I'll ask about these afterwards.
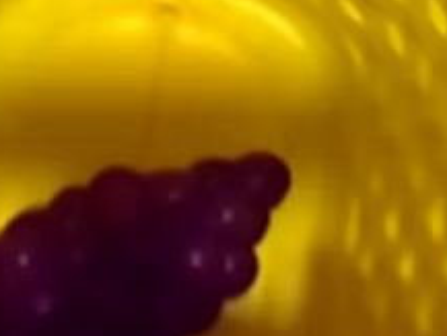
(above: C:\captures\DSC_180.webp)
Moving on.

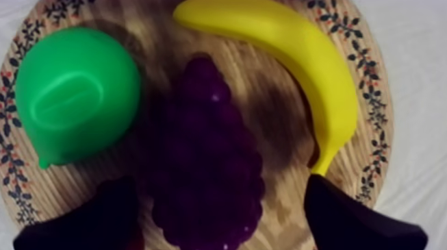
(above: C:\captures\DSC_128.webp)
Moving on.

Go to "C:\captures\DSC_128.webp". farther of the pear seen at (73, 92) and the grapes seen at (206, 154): The grapes.
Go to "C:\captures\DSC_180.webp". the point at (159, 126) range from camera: 10 inches.
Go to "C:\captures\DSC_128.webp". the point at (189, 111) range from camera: 5 inches.
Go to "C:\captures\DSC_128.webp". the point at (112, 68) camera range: 4 inches.
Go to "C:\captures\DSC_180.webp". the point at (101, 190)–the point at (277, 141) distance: 3 inches.
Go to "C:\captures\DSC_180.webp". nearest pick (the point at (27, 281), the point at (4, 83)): The point at (27, 281).
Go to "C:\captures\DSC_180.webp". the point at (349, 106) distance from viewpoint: 10 inches.
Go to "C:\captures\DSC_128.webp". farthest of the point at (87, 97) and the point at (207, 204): The point at (207, 204).
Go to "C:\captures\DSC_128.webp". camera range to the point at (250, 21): 5 inches.
